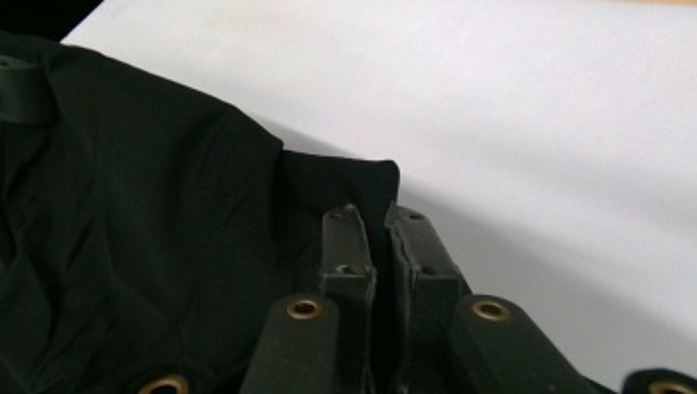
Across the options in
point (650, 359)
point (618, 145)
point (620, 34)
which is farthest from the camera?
point (620, 34)

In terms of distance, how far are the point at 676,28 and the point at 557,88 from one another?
0.054m

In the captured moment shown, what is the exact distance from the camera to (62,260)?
0.646ft

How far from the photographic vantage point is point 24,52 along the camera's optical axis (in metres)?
0.167

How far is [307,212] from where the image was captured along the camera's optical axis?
17.3 cm

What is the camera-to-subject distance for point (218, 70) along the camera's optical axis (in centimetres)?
30.0

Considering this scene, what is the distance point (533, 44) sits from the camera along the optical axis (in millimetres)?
214

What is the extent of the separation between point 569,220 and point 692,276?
38 millimetres

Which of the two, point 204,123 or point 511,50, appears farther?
point 511,50

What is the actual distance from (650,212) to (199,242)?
0.166m

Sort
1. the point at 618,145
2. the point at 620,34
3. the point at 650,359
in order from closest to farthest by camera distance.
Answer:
1. the point at 650,359
2. the point at 618,145
3. the point at 620,34

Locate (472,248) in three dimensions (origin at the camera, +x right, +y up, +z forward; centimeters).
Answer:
(4.7, -2.0, 16.5)

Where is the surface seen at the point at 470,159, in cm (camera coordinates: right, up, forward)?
(5.2, 1.6, 18.9)

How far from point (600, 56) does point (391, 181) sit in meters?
0.121

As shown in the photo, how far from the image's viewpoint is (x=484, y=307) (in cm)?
7.1

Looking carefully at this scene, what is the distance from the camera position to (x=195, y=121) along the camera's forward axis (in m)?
0.175

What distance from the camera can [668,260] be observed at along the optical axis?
0.466ft

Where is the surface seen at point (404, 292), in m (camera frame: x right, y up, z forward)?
(0.010, -0.018, 0.081)

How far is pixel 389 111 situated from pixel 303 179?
2.85 inches

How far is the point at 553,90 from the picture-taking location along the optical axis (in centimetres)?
19.5

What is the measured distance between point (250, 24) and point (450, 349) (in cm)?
30.8

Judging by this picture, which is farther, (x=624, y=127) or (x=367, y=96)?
(x=367, y=96)

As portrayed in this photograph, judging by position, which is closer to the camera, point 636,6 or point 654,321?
point 654,321
